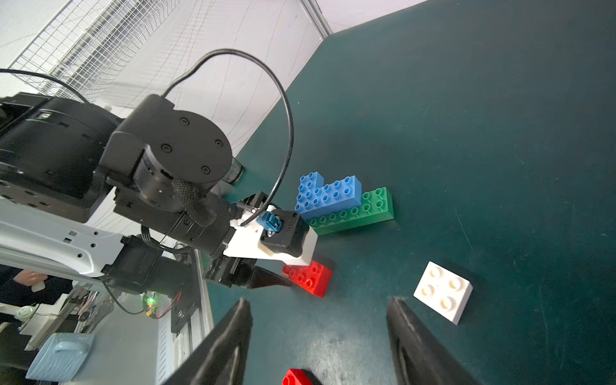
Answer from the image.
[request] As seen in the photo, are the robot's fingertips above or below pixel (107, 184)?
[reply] Below.
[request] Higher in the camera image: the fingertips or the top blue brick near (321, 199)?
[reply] The top blue brick near (321, 199).
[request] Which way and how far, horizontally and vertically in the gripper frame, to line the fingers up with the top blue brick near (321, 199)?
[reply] Right 0.011 metres, down 0.050 metres.
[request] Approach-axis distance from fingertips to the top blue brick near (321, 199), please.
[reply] 0.190 metres.
